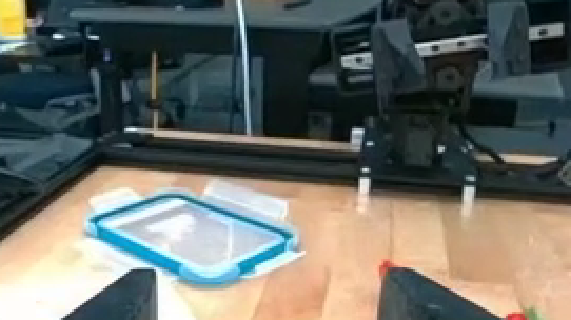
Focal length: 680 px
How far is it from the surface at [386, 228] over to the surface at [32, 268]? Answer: ~0.324 metres
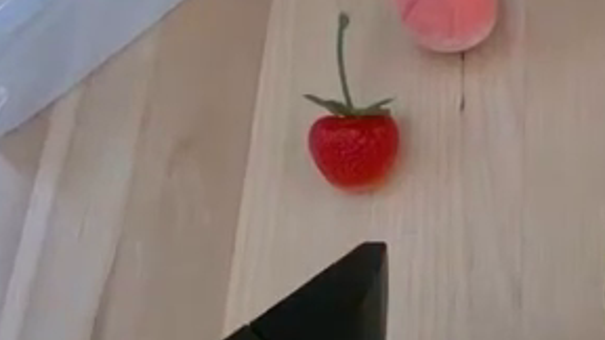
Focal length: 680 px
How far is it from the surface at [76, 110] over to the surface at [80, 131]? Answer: ~0.010 metres
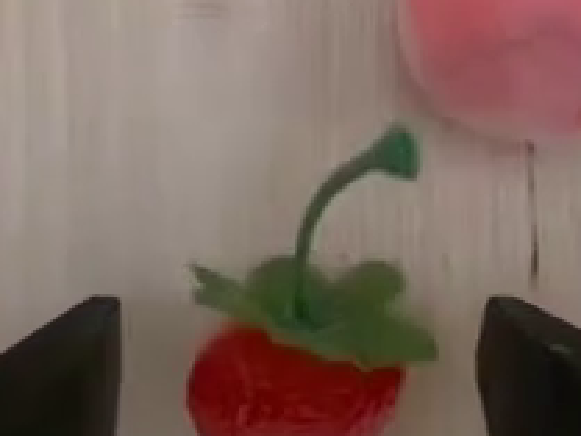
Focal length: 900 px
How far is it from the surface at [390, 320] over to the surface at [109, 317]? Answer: ~0.035 metres
